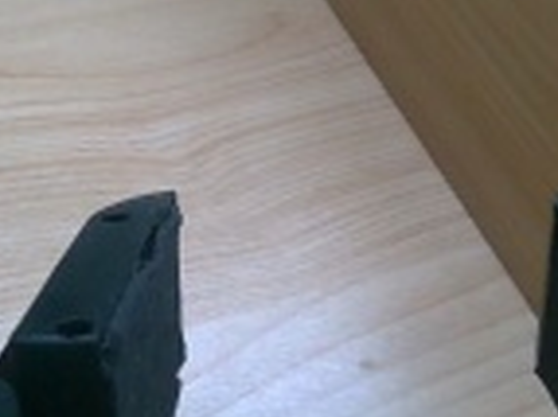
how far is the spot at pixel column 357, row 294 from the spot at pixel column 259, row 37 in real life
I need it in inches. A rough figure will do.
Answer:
About 4 inches.
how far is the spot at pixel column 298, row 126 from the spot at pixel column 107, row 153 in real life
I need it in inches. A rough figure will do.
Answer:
About 2 inches.
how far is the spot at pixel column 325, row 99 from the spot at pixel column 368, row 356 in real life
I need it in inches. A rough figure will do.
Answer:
About 3 inches.
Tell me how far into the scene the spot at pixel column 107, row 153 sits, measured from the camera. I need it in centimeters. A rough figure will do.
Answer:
Depth: 21 centimeters.
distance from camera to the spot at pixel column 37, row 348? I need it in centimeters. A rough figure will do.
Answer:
It's about 7 centimeters away.
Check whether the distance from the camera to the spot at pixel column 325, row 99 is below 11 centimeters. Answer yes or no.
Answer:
no
